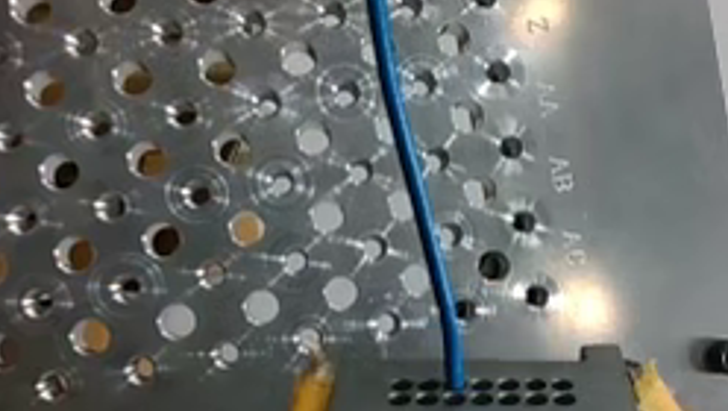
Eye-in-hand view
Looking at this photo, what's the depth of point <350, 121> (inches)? 9.0 inches
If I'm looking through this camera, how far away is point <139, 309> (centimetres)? 22.1 centimetres
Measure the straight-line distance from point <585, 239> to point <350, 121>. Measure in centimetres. 6.9 centimetres
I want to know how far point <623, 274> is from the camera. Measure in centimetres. 23.0 centimetres
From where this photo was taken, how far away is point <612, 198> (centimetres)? 23.2 centimetres
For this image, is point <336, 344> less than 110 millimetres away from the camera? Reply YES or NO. NO
